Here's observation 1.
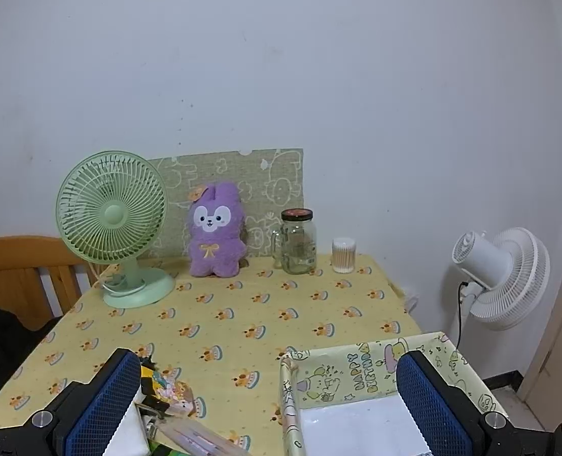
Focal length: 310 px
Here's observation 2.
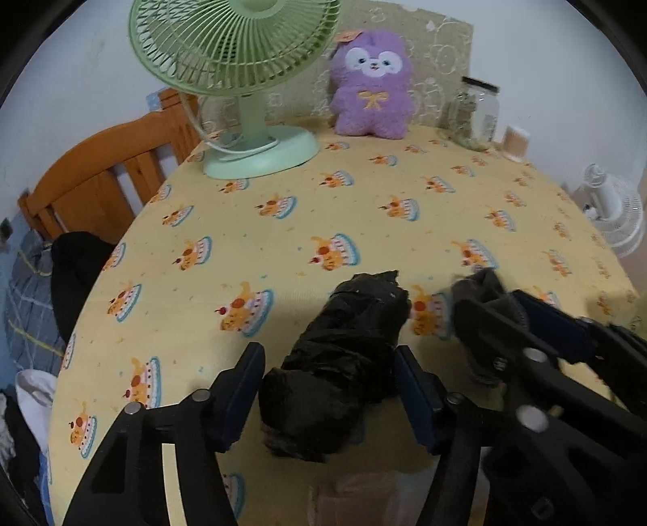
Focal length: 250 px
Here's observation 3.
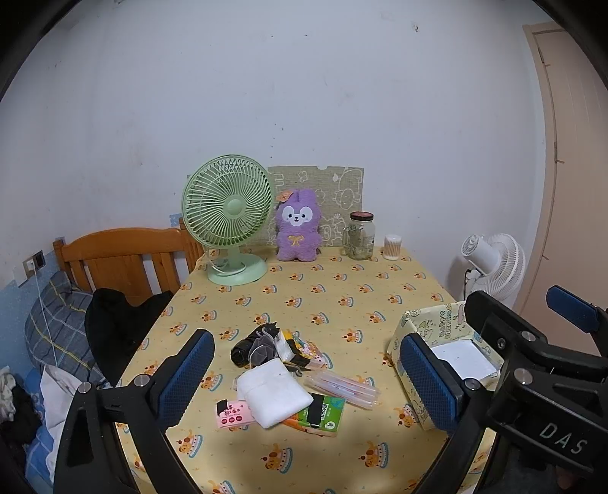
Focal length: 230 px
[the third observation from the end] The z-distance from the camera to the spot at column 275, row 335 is 49.6 cm.
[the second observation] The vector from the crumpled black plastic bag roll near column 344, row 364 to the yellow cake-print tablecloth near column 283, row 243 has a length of 12.2 cm.
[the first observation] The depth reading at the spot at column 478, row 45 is 66.5 cm.
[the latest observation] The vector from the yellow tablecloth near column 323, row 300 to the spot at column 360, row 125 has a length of 56.3 cm.
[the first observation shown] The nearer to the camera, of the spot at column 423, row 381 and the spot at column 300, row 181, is the spot at column 423, row 381.
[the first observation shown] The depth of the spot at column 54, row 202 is 74.4 cm.
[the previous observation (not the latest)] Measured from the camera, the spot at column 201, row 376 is 12.4 cm away.
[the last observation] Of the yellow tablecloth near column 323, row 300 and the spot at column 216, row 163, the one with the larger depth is the yellow tablecloth near column 323, row 300.
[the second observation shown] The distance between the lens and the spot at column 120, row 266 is 18.4 cm.
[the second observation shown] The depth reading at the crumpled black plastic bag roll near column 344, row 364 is 9.5 cm.
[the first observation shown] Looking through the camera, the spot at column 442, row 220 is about 81.3 cm away.
